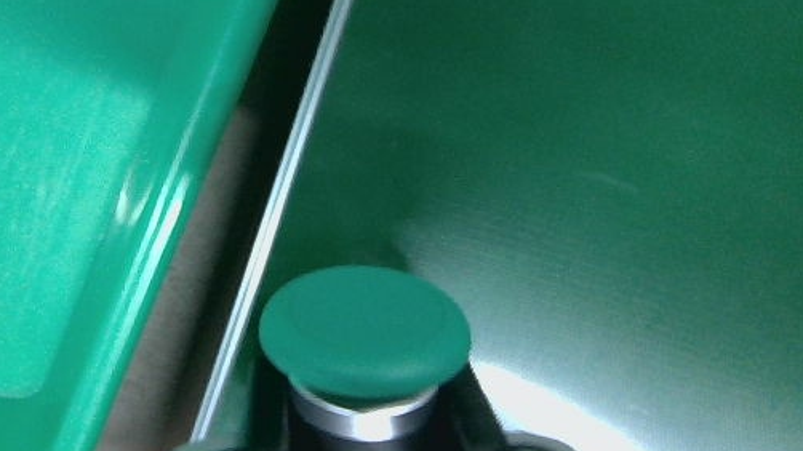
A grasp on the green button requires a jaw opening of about 4 cm.
